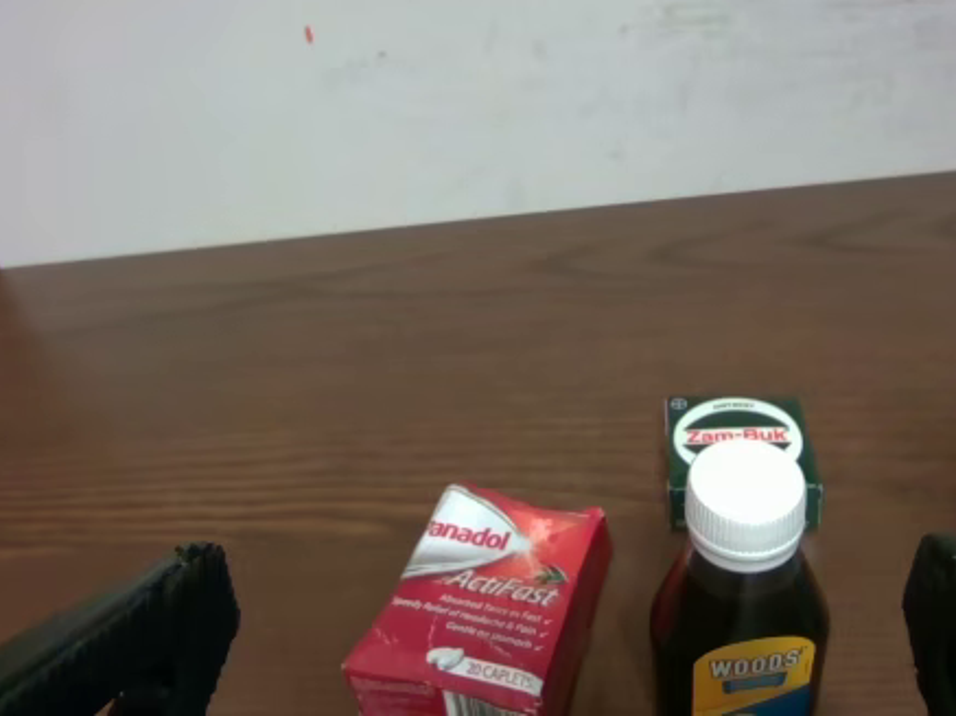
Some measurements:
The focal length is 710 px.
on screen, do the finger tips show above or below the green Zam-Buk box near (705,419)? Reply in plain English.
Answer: The finger tips appear below the green Zam-Buk box near (705,419) in the photo.
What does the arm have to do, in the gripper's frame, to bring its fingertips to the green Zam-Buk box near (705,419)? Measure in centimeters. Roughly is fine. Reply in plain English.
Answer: You'd move 7cm to the right, 11cm down and 21cm forward.
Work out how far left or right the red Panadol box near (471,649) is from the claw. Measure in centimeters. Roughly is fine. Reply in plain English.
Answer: 3cm to the left, more or less.
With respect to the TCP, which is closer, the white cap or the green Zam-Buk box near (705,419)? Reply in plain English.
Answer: It would be the white cap.
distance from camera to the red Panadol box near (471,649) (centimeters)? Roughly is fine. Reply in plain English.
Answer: Roughly 23cm.
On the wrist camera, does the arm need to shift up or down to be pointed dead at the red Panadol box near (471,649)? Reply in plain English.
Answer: Camera frame says down.
